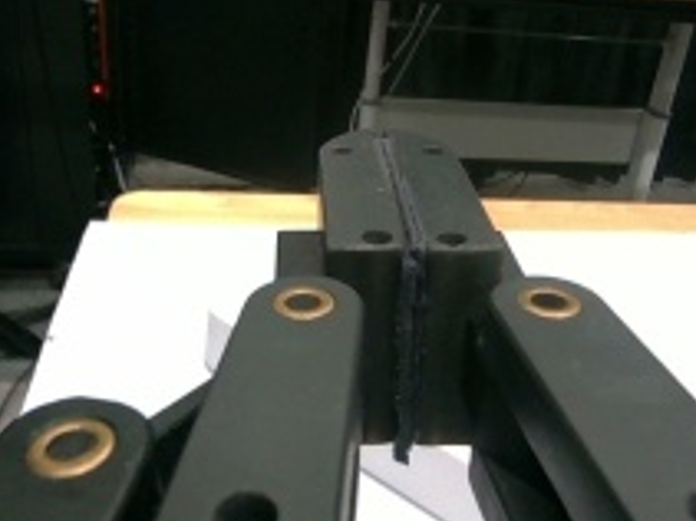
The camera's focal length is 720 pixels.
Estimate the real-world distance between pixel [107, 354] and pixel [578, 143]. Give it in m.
approx. 1.828 m

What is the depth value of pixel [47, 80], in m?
approx. 1.405 m

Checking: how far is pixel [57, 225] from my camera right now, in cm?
approx. 154.9 cm

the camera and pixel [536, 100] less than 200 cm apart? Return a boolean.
false

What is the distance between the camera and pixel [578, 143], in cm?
approx. 195.4 cm

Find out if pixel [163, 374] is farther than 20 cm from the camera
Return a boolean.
true

